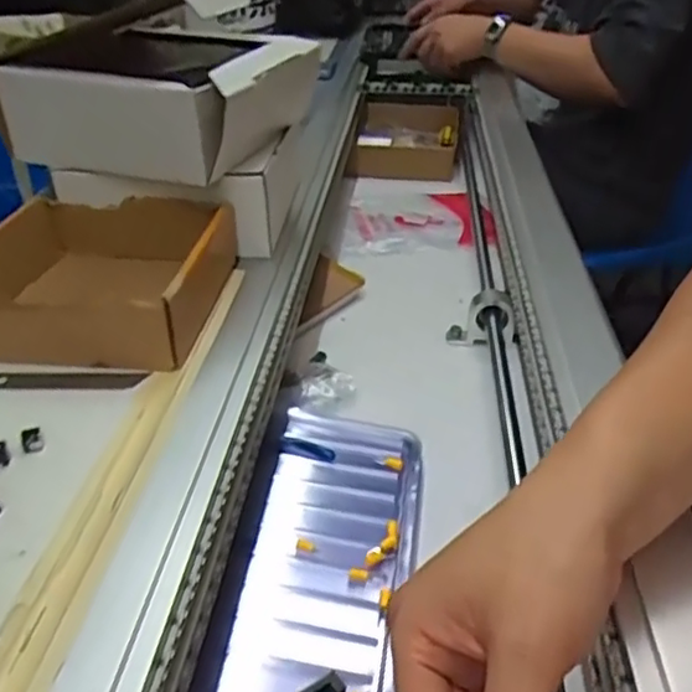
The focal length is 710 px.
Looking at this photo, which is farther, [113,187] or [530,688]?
[113,187]

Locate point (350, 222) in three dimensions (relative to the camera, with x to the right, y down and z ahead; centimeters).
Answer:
(0.5, -15.1, 86.6)

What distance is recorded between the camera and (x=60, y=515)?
338 mm

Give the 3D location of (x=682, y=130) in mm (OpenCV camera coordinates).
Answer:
(532, -340, 1117)

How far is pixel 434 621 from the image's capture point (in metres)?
0.26

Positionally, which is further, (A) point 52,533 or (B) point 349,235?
(B) point 349,235

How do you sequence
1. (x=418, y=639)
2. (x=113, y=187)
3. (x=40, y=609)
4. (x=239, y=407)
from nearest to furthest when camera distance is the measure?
(x=418, y=639) < (x=40, y=609) < (x=239, y=407) < (x=113, y=187)

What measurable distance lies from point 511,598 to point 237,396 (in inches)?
8.93

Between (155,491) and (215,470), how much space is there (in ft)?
0.11

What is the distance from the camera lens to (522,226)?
0.60m

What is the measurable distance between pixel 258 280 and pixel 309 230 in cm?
14.7

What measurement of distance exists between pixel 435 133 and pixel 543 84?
17.9cm

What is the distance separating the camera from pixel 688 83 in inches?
41.06

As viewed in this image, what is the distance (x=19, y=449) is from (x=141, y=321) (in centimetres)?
9.7

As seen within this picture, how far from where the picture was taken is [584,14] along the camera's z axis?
1.17 meters

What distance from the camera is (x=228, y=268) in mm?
539

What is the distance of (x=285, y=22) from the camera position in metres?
1.32

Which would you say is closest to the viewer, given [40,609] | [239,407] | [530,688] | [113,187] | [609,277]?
[530,688]

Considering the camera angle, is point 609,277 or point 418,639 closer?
point 418,639

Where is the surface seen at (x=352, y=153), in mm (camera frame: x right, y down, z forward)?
(10, -273, 1002)

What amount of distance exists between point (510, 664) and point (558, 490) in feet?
0.22

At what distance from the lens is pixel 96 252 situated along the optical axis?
0.55 metres

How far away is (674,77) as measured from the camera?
40.50 inches
